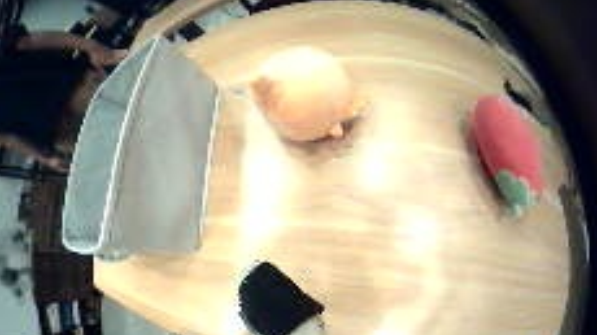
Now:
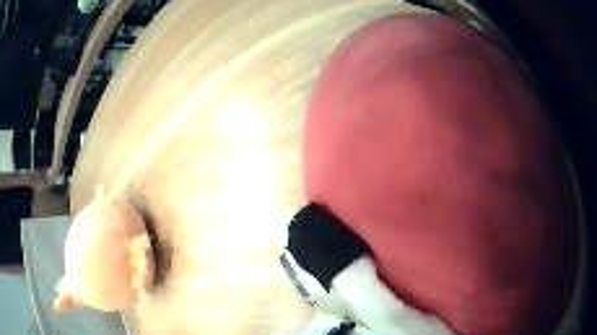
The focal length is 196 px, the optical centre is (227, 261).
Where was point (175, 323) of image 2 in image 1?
[334, 175]
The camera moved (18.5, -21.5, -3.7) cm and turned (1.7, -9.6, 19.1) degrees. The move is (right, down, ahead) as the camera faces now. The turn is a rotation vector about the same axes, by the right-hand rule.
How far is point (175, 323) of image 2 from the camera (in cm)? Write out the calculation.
Same point in image 1: (334, 175)
Lens distortion: too large to triangulate
Depth ≈ 22.8 cm
